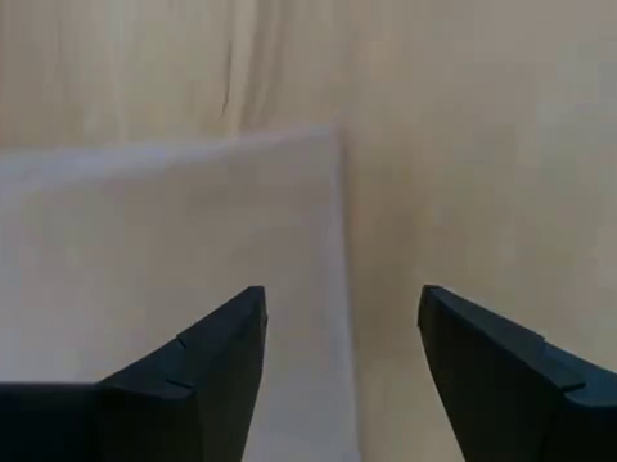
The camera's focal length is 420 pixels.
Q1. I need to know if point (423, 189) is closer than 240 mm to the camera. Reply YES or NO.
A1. YES

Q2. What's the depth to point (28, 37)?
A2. Around 144 mm

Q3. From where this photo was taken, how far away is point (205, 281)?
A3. Around 140 mm

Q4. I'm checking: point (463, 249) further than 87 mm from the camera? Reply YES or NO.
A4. YES

